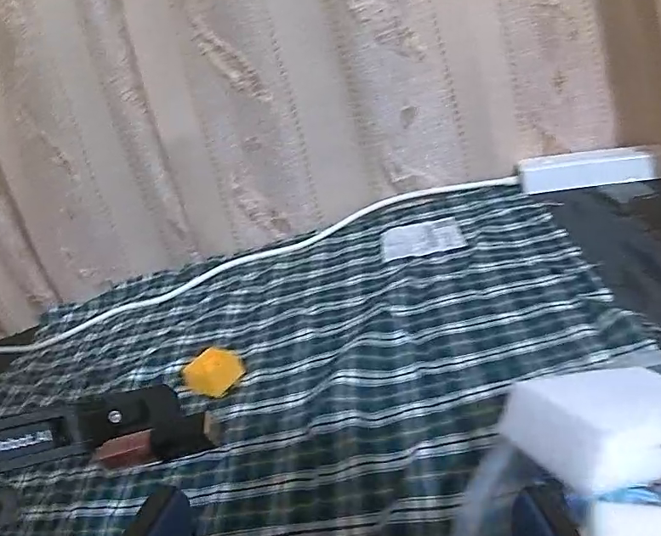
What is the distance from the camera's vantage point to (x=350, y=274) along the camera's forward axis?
1.588 feet

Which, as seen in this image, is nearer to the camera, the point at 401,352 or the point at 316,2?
the point at 401,352

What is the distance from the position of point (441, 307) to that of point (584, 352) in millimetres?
123

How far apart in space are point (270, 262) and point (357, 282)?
0.143m

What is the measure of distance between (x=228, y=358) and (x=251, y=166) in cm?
27.5

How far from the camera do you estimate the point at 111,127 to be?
0.537 meters

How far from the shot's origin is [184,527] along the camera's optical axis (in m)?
0.100

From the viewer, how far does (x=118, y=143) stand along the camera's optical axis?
1.795 ft

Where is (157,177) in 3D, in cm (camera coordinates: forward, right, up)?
(56.4, -19.3, 10.6)

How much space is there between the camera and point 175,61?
530mm

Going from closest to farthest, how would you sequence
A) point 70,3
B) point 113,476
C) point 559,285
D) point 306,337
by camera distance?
1. point 113,476
2. point 559,285
3. point 306,337
4. point 70,3

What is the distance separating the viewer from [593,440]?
0.160 m

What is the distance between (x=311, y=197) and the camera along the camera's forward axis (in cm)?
59.7

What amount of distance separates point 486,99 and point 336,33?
0.569 ft

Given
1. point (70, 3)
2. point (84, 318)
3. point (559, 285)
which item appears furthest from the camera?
point (84, 318)

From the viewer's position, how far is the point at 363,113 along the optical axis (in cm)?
53.7

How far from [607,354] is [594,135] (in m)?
0.365

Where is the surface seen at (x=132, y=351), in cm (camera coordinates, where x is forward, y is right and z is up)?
(48.3, -19.5, -7.6)

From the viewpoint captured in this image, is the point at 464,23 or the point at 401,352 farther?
the point at 464,23

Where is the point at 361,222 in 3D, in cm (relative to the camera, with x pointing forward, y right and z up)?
(59.5, 3.4, 5.2)

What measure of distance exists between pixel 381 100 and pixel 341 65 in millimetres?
56

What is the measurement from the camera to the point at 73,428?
16.6cm

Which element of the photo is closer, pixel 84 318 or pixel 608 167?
pixel 608 167
